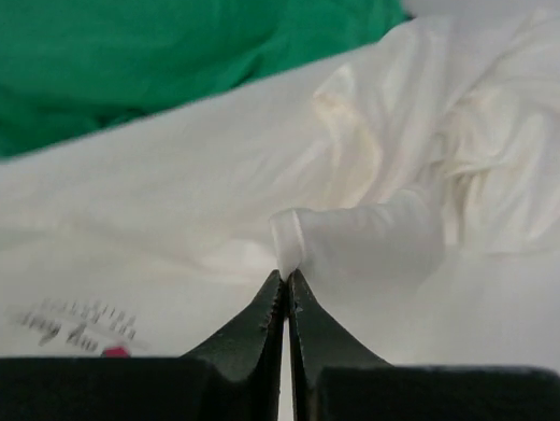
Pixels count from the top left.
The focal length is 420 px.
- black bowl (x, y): No black bowl in this image
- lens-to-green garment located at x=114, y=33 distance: 32 cm
